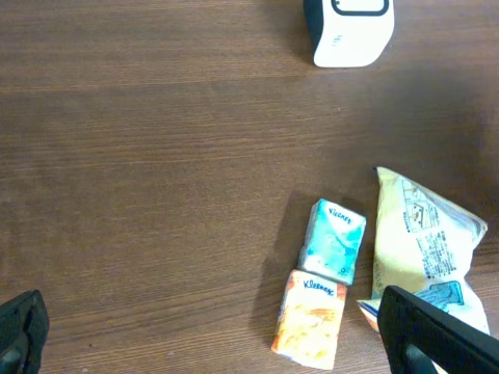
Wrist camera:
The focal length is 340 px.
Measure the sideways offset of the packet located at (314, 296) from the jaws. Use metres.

right 0.092

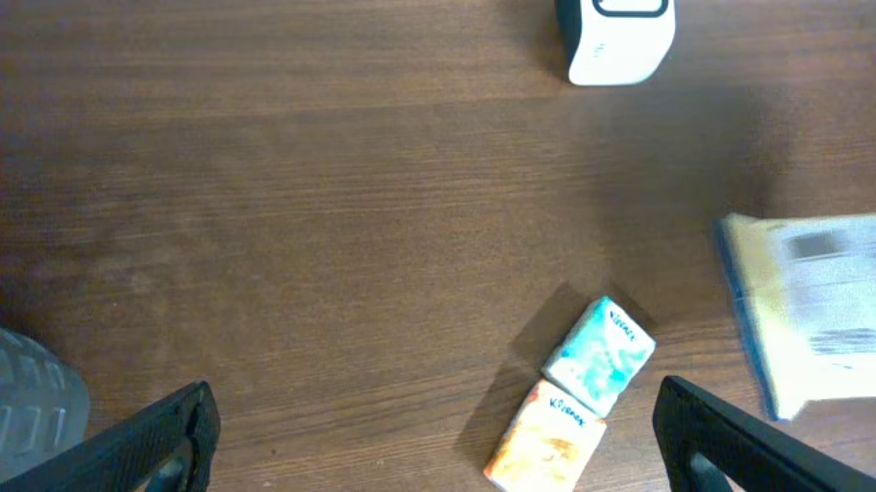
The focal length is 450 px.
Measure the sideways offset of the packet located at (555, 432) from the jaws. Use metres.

right 0.080

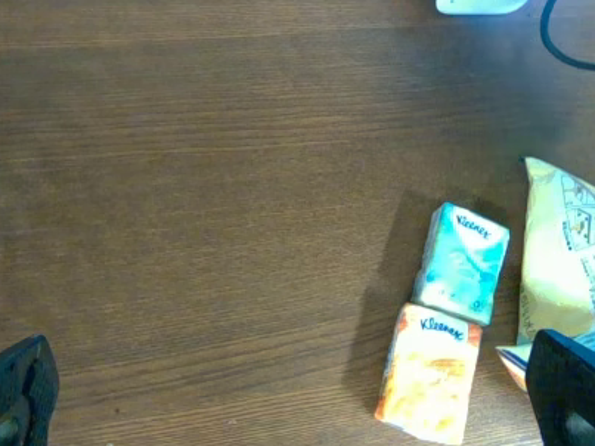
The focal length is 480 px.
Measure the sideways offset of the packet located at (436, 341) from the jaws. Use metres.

right 0.092

